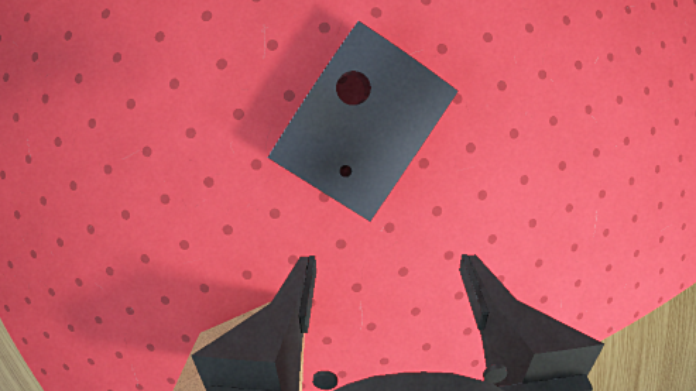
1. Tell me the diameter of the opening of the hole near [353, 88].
2.5 centimetres
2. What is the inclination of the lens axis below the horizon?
77°
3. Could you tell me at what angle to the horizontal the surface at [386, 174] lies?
0°
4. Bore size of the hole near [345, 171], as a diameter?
0.9 centimetres
